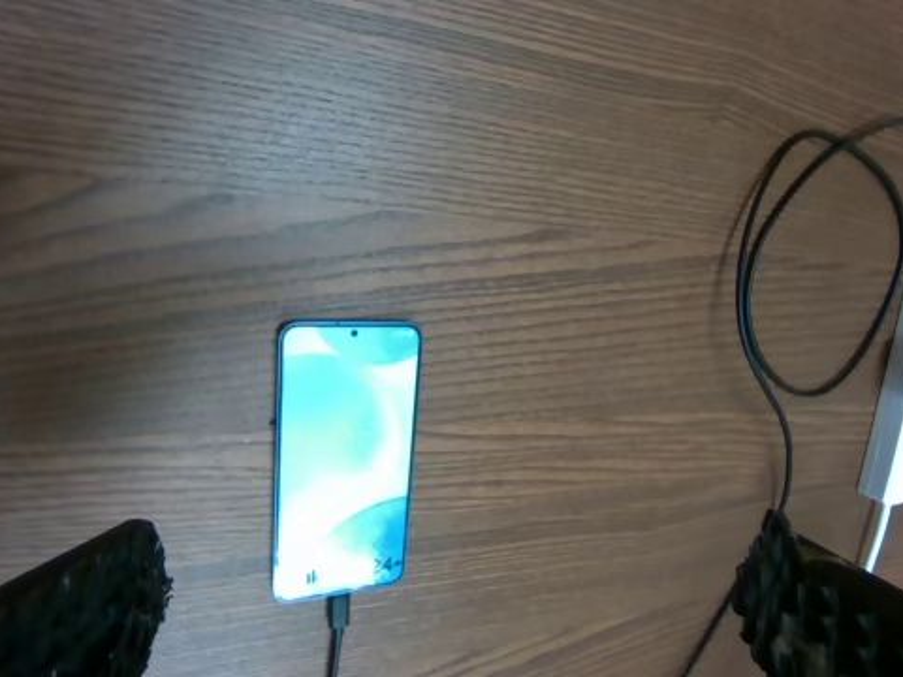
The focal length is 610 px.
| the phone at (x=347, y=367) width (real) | 74 mm |
